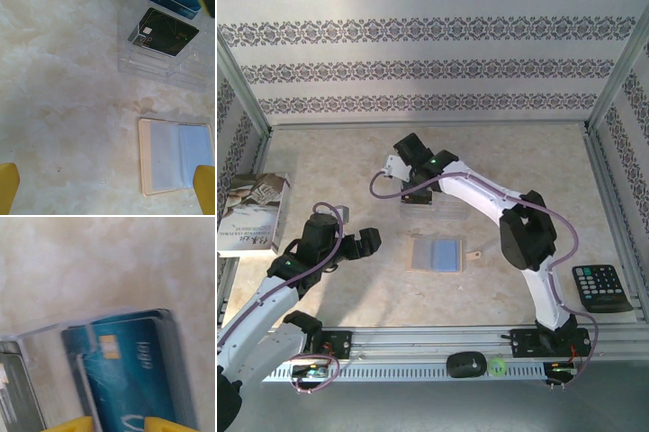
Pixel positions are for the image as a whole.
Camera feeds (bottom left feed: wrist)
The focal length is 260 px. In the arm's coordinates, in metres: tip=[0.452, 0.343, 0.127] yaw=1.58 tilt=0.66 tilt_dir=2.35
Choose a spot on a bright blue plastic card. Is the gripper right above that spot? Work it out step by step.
Bright blue plastic card: pixel (130, 396)
Spot straight below the gripper: (81, 403)
Offset right in the image ≈ 0.014 m
Offset up in the image ≈ 0.007 m
Image right, in the arm's axes = (cos(yaw), sin(yaw)) = (cos(1.58), sin(1.58)) = (-0.009, 1.000)
Image up, in the arm's axes = (-sin(yaw), cos(yaw)) = (-1.000, -0.009)
Move = offset right × image right + offset up × image up = 0.014 × (-0.009, 1.000) + 0.007 × (-1.000, -0.009) = (-0.007, 0.014) m
Target = tip + move = (0.452, 0.343) + (-0.007, 0.014) = (0.445, 0.357) m
Distance to move = √((-0.007)² + 0.014²) = 0.016 m
Lined up (within 0.02 m)? 0.016 < 0.02, so yes
